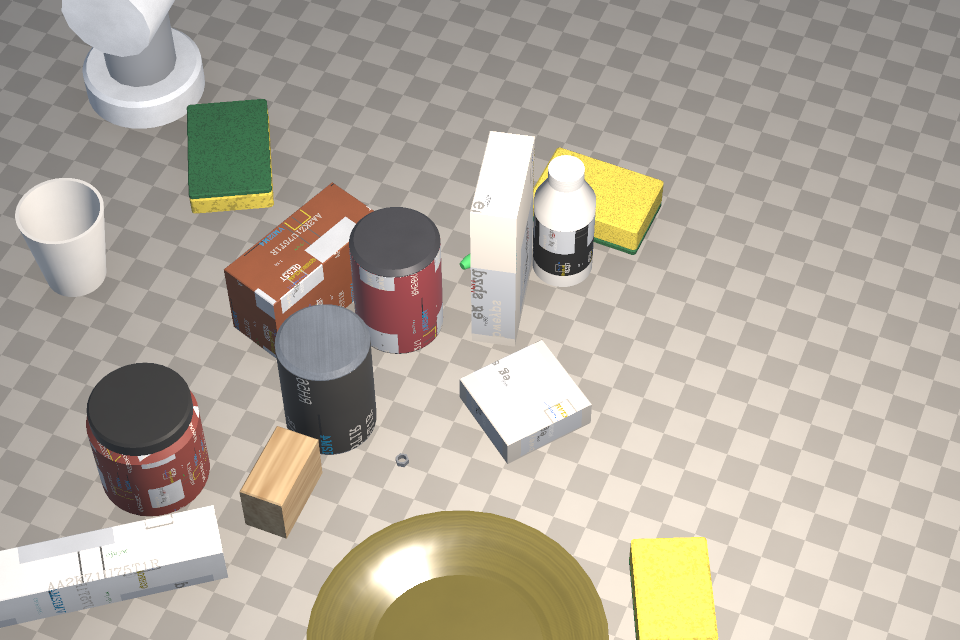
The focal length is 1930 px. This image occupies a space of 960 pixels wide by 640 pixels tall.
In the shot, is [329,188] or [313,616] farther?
[329,188]

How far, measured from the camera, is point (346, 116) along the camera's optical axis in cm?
178.8

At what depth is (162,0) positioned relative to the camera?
1.691m

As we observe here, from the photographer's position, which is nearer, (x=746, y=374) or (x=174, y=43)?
(x=746, y=374)

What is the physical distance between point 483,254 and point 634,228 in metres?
0.183

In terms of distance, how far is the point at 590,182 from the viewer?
1692 mm

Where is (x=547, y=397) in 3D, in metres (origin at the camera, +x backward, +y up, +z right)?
(-1.556, -0.063, 0.054)

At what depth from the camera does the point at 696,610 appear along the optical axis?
143.3cm

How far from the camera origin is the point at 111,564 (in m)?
1.450

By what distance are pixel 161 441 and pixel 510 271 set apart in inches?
12.17

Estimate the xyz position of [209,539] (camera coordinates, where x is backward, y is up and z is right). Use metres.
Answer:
(-1.463, -0.167, -0.205)

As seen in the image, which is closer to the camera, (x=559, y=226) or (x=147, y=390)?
(x=147, y=390)

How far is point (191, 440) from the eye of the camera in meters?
1.475

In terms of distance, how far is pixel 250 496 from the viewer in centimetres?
147.7

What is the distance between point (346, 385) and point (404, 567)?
14.7 cm

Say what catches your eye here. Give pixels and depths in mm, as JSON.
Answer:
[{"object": "cup", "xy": [61, 221], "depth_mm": 1659}, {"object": "box", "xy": [295, 266], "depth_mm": 1576}]

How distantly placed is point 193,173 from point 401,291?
0.272 metres

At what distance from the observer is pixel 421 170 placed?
1746 mm
